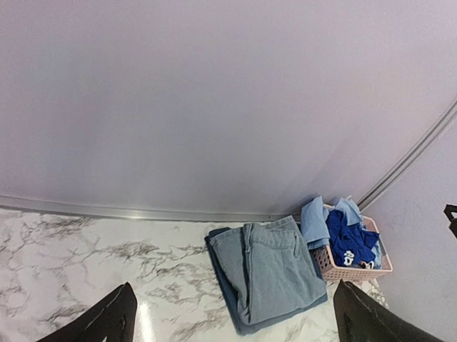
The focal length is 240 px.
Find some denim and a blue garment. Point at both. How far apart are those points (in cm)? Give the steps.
Denim: at (265, 260), depth: about 45.3 cm
Blue garment: at (315, 231), depth: about 56.8 cm
Offset in the image plane: about 14.3 cm
Depth offset = 56.8 - 45.3 = 11.5 cm
Total distance = sqrt(offset in the image plane^2 + depth offset^2) = sqrt(14.3^2 + 11.5^2) = 18.4 cm
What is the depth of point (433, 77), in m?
0.41
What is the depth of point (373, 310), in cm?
6.4
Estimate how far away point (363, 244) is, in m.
0.66
